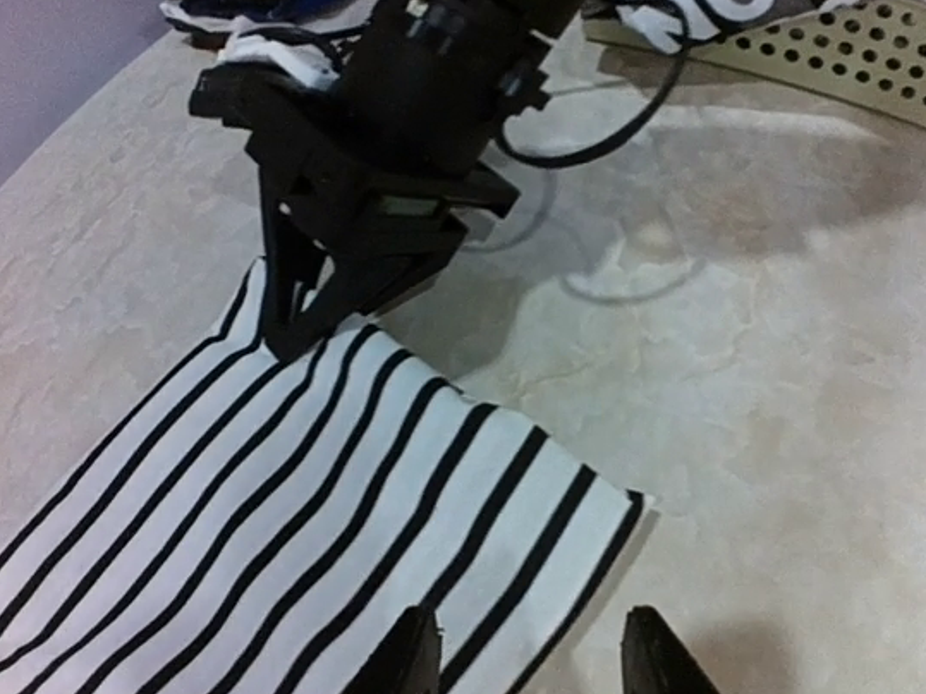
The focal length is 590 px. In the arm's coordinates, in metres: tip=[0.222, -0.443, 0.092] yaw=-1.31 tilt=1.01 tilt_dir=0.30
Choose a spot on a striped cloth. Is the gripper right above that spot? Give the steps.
Striped cloth: at (194, 595)
Going straight down, the gripper lands at: (548, 652)
Gap right in the picture ≈ -0.131 m
Gap up in the picture ≈ 0.009 m
Picture right, in the arm's axes = (cos(yaw), sin(yaw)) = (cos(-1.31), sin(-1.31)) = (0.258, -0.966)
Picture up, in the arm's axes = (-sin(yaw), cos(yaw)) = (0.966, 0.258)
Move = gap right × picture right + gap up × picture up = -0.131 × (0.258, -0.966) + 0.009 × (0.966, 0.258) = (-0.025, 0.129) m
Target = tip + move = (0.222, -0.443) + (-0.025, 0.129) = (0.197, -0.314) m
Distance to move = √((-0.025)² + 0.129²) = 0.131 m
Lined up (within 0.02 m)? 0.131 ≥ 0.02, so no
